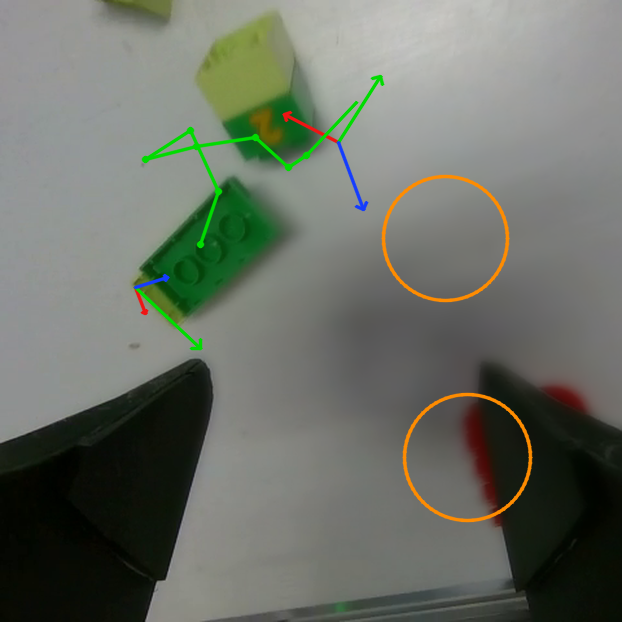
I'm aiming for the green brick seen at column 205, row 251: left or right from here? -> left
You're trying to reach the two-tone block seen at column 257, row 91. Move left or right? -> left
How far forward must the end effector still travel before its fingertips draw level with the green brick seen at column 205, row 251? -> 91 mm
